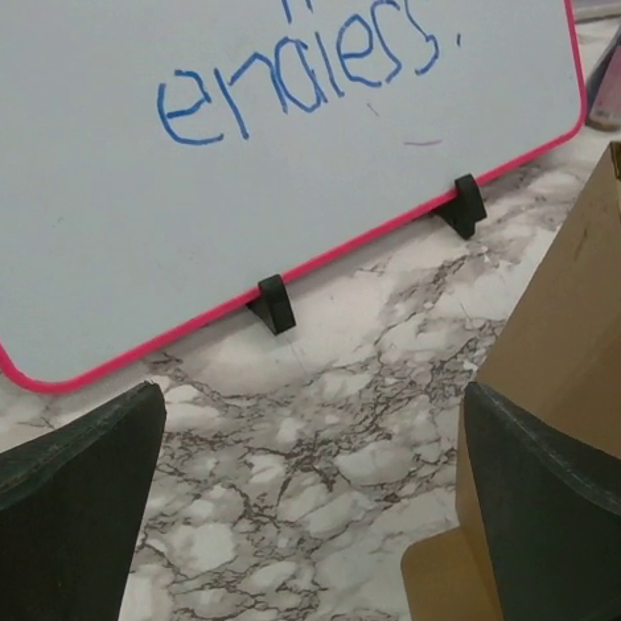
Prompt: Tapping the whiteboard @ (138, 152) on its right edge sends it which way, away from the centre or toward the centre of the image?
Response: away from the centre

Prompt: If this photo were printed on thin paper and viewed from the printed side, on which side would the whiteboard @ (138, 152) be: left or right?
Response: left

